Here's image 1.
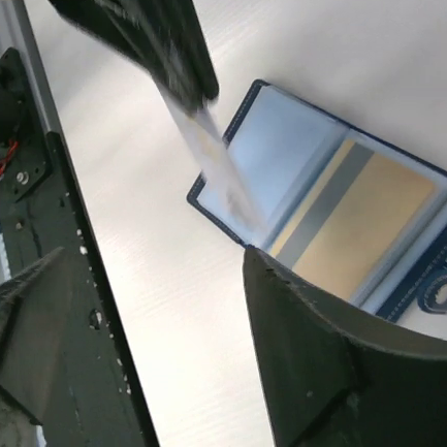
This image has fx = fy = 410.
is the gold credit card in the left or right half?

right

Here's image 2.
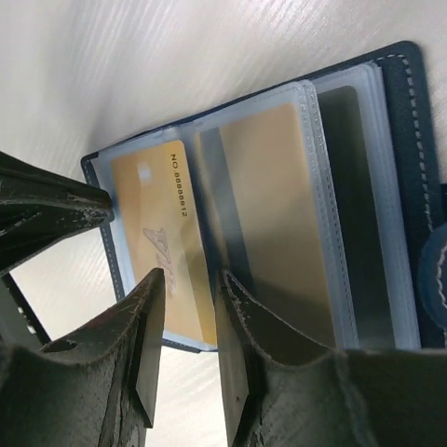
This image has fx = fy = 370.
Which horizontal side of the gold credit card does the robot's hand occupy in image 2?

right

